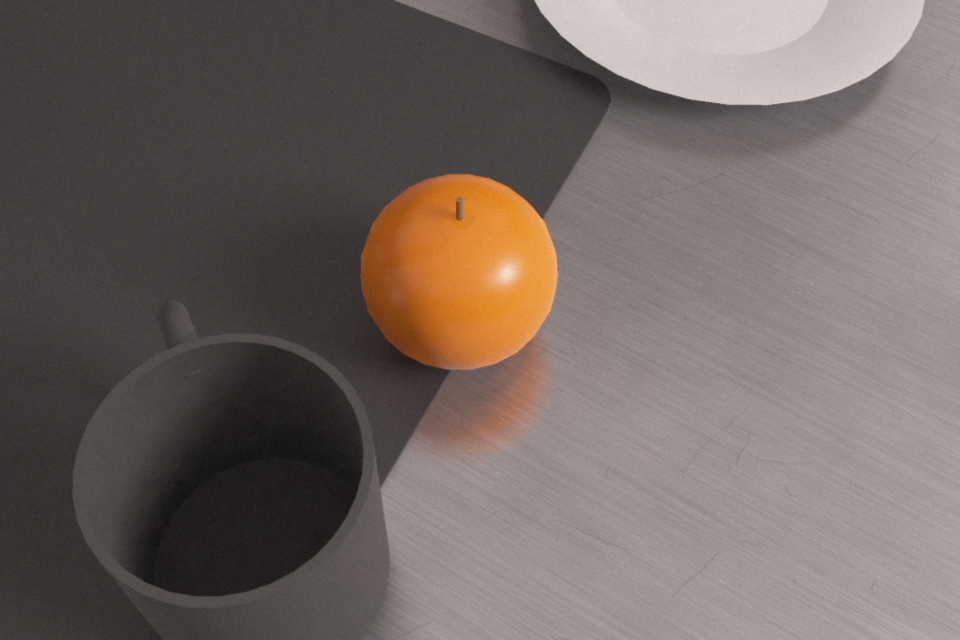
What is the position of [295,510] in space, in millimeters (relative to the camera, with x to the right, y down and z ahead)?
(-65, 67, 388)

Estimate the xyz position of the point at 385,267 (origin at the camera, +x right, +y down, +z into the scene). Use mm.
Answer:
(-33, -18, 382)

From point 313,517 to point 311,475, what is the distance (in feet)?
0.05

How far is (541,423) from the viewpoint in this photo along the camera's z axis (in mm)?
415

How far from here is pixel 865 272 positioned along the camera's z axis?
0.45 m

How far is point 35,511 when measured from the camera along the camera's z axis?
39.0cm

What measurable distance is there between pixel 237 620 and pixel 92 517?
1.97 inches

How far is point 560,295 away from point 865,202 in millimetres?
143

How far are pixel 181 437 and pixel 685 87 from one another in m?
0.27

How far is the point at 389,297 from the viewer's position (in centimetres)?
38.2

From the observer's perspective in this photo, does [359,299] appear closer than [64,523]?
No

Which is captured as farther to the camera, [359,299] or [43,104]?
[43,104]

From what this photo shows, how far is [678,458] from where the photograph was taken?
408 millimetres

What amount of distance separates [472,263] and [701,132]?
171mm

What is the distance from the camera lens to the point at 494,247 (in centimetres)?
37.6

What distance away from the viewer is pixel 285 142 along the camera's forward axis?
0.48 meters

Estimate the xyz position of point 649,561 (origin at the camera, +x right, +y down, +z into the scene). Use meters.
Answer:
(0.060, 0.085, 0.387)

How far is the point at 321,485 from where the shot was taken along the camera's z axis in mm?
393

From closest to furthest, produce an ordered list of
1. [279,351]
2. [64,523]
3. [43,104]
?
[279,351] < [64,523] < [43,104]

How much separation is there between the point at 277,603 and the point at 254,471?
107mm

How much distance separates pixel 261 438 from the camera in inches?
15.13

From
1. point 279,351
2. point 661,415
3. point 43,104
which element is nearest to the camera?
point 279,351
